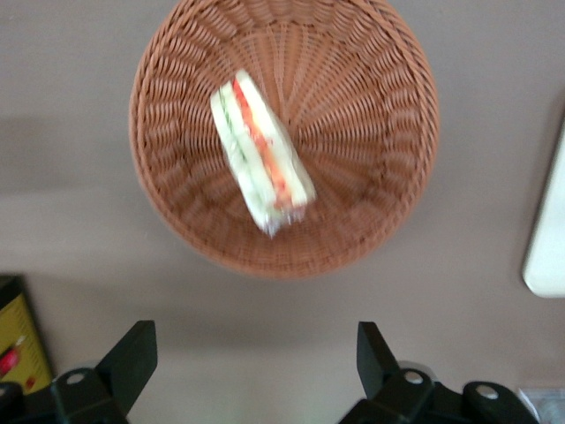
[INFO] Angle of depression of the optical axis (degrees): 69 degrees
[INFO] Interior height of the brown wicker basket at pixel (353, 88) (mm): 45 millimetres
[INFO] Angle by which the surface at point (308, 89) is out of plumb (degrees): 87 degrees
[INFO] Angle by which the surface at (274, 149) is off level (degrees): 37 degrees
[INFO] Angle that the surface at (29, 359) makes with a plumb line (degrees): 4 degrees
